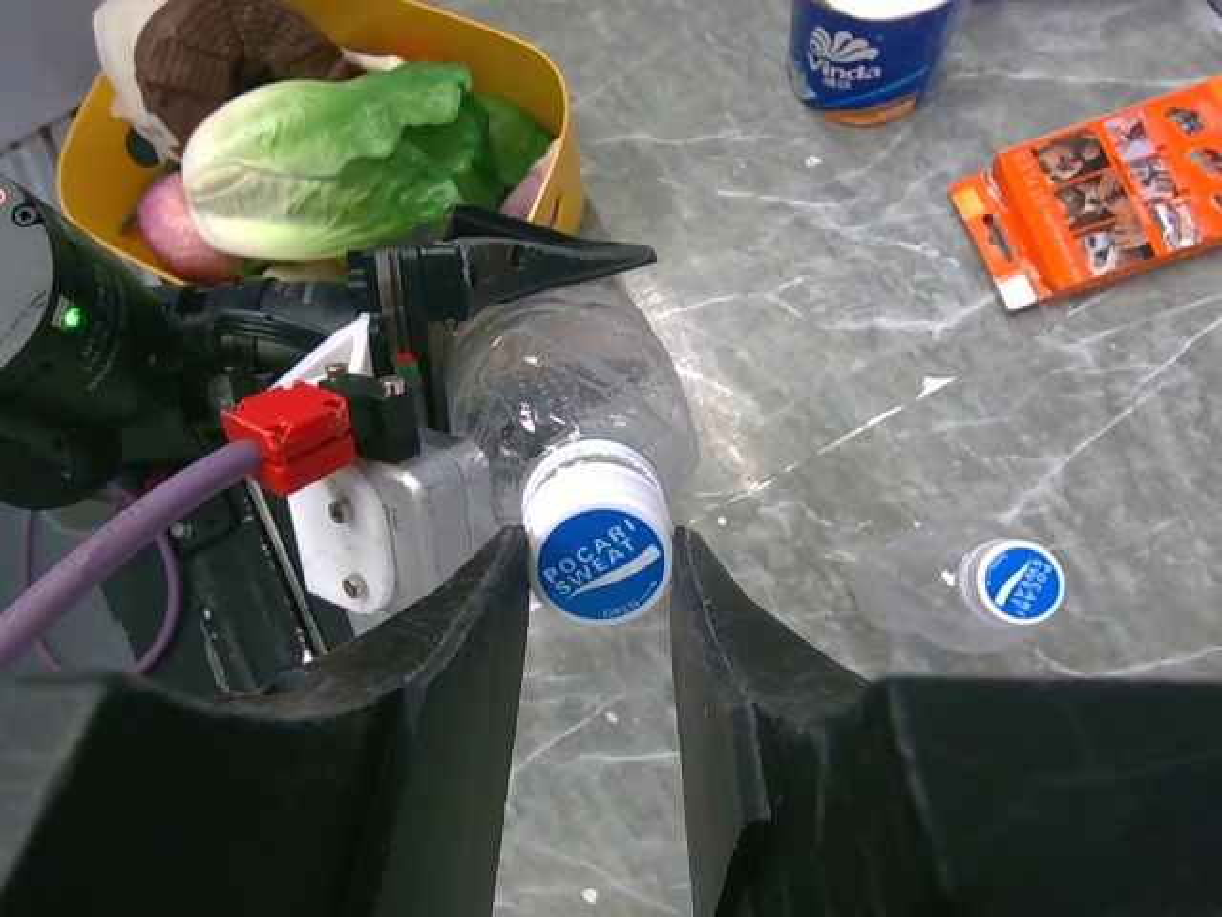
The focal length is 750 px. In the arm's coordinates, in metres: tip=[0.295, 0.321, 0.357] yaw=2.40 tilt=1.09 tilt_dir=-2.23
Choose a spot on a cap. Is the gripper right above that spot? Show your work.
Cap: at (596, 516)
Spot straight below the gripper: (598, 547)
Gap right in the picture ≈ 0.003 m
Gap up in the picture ≈ 0.004 m
Picture right, in the arm's axes = (cos(yaw), sin(yaw)) = (cos(2.40), sin(2.40)) = (-0.737, 0.675)
Picture up, in the arm's axes = (-sin(yaw), cos(yaw)) = (-0.675, -0.737)
Move = gap right × picture right + gap up × picture up = 0.003 × (-0.737, 0.675) + 0.004 × (-0.675, -0.737) = (-0.005, -0.001) m
New position = tip + move = (0.295, 0.321) + (-0.005, -0.001) = (0.290, 0.320) m
Distance to move = √((-0.005)² + (-0.001)²) = 0.005 m
Lined up (within 0.02 m)? 0.005 < 0.02, so yes
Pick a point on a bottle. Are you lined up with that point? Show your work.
Bottle: at (961, 583)
Spot straight below the gripper: (598, 547)
Gap right in the picture ≈ 0.110 m
Gap up in the picture ≈ -0.003 m
Picture right, in the arm's axes = (cos(yaw), sin(yaw)) = (cos(2.40), sin(2.40)) = (-0.737, 0.675)
Picture up, in the arm's axes = (-sin(yaw), cos(yaw)) = (-0.675, -0.737)
Move = gap right × picture right + gap up × picture up = 0.110 × (-0.737, 0.675) + (-0.003) × (-0.675, -0.737) = (-0.079, 0.076) m
New position = tip + move = (0.295, 0.321) + (-0.079, 0.076) = (0.216, 0.397) m
Distance to move = √((-0.079)² + 0.076²) = 0.110 m
Lined up (within 0.02 m)? 0.110 ≥ 0.02, so no
